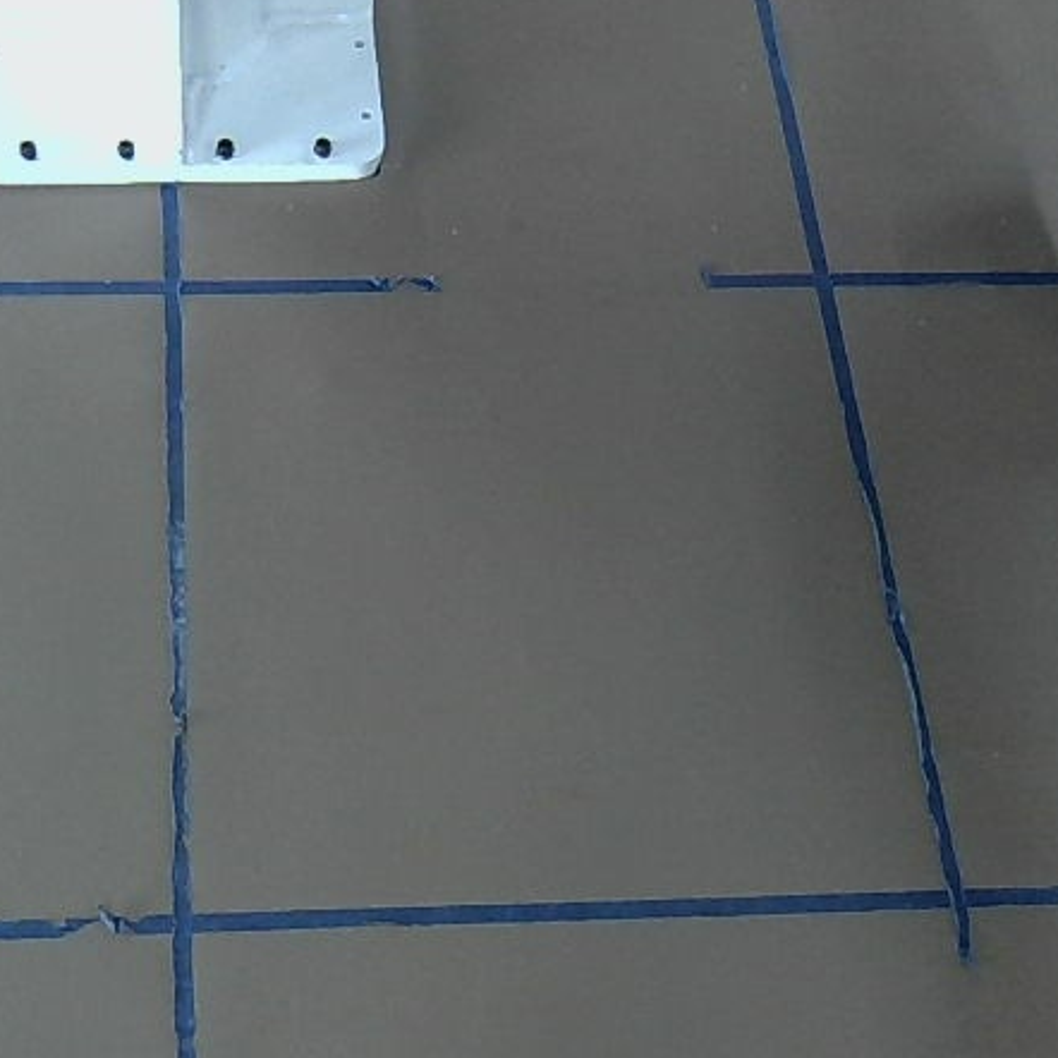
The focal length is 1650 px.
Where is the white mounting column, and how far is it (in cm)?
(130, 17), 99.7 cm
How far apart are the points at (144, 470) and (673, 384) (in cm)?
31.9
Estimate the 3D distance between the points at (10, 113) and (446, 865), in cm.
54.8
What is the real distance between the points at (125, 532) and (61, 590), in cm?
5.0
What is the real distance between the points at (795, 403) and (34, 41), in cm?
53.0
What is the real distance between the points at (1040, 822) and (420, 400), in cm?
41.4
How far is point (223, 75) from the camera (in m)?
1.04
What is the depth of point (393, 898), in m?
0.84
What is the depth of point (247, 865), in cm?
84.6
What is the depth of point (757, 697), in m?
0.91
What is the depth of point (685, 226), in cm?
103.2
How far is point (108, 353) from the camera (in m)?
0.97
